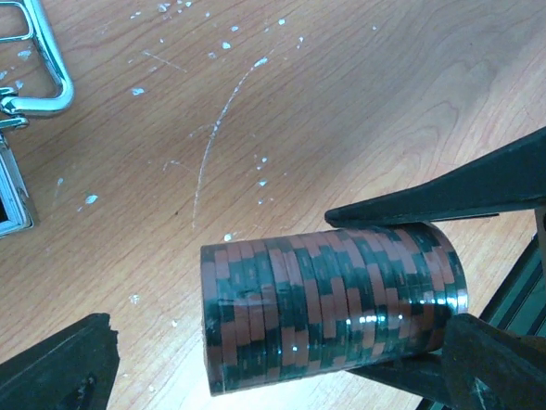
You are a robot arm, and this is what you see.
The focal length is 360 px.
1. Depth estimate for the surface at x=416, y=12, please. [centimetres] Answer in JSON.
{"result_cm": 28.7}
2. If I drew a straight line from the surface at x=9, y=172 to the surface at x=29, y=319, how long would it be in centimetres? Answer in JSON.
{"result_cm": 7.7}
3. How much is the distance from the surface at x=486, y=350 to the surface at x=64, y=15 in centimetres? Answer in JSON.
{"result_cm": 24.7}
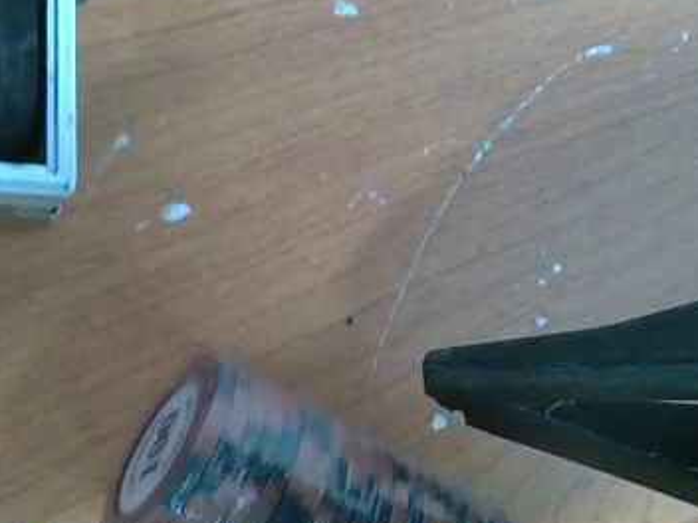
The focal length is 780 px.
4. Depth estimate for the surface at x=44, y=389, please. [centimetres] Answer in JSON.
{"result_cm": 14.3}
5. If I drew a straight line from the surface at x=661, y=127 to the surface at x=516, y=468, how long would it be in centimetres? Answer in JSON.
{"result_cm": 11.1}
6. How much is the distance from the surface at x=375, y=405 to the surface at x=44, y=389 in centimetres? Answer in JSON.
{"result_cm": 7.5}
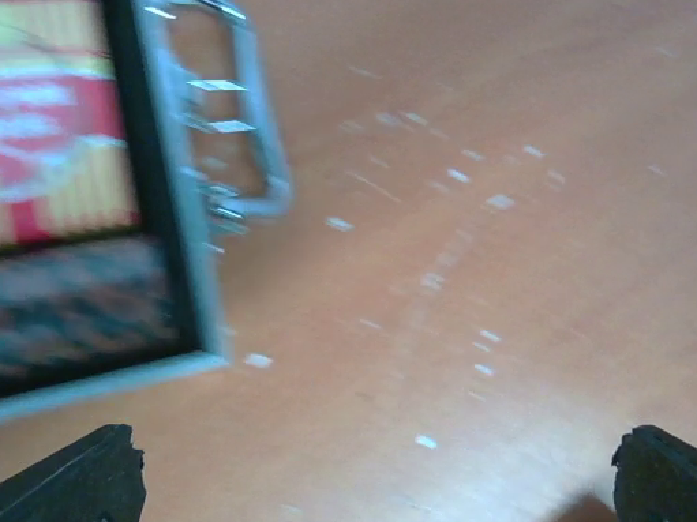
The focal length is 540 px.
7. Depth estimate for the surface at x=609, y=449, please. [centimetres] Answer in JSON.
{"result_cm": 24.4}
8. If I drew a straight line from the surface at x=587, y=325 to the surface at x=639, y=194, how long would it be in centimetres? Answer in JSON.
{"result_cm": 8.0}
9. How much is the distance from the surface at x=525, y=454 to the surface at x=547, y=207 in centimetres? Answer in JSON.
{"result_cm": 11.8}
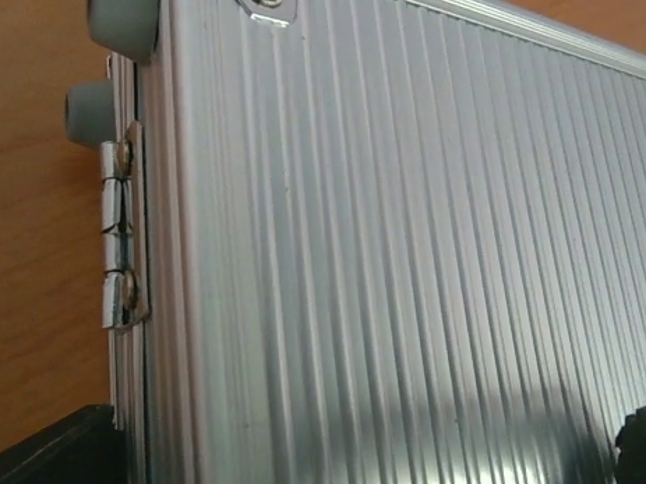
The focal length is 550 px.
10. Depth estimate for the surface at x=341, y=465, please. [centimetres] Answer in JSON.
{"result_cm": 6.7}
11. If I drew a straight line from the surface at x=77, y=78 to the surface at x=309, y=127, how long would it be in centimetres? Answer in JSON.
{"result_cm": 7.8}
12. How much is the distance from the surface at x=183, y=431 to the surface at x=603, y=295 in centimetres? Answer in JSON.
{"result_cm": 7.7}
